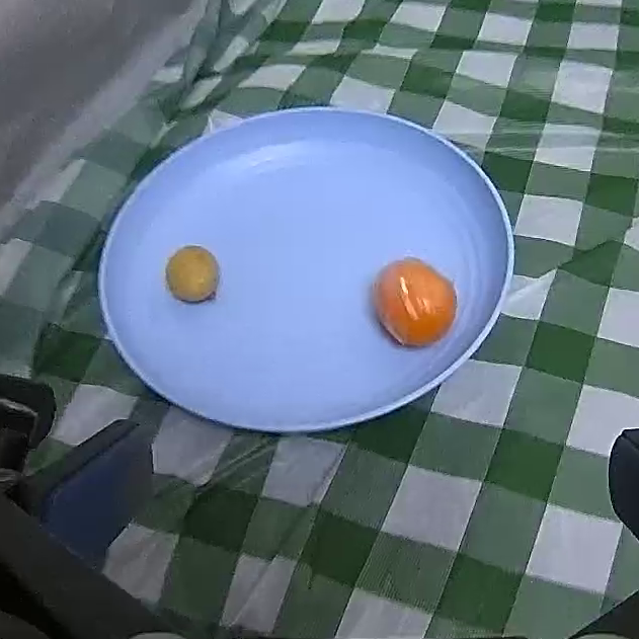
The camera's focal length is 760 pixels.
The breadth of the light blue plate is about 0.19 meters.
The scene depth at the yellow fruit at pixel 193,273 is 0.35 meters.
Relative to the camera, the light blue plate sits at a depth of 0.40 meters.
